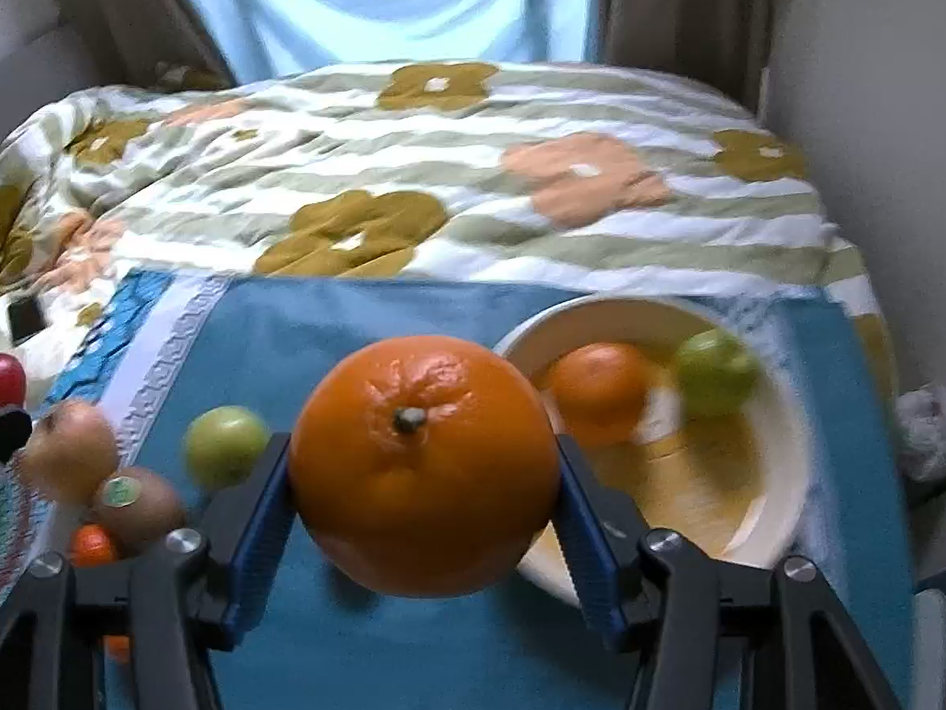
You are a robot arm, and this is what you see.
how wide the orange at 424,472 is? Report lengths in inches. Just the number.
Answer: 2.1
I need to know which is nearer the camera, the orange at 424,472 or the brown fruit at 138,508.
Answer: orange
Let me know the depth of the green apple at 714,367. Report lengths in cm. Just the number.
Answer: 23.8
